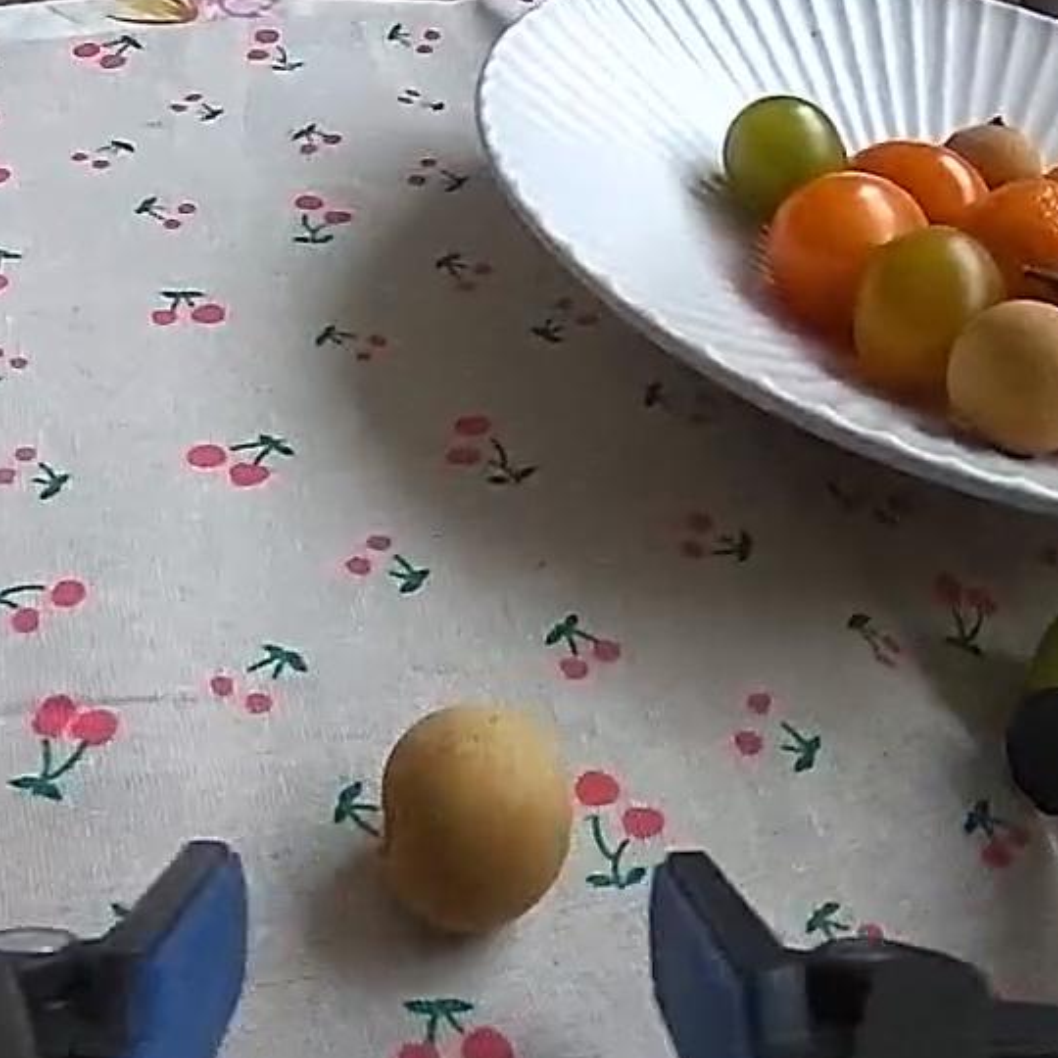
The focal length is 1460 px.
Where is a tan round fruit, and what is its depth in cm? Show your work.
Location: (475, 784)
Edges: (476, 706), (476, 933)
Apparent size = 933 - 706 = 227 px
Actual size ~ 2.8 cm
Distance = focal length * actual size / apparent size = 1460 * 2.8 / 227 = 18.0 cm
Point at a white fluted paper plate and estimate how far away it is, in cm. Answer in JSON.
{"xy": [616, 87], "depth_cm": 29.9}
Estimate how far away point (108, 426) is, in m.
0.25
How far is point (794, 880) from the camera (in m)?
0.19
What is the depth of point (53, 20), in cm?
36.1
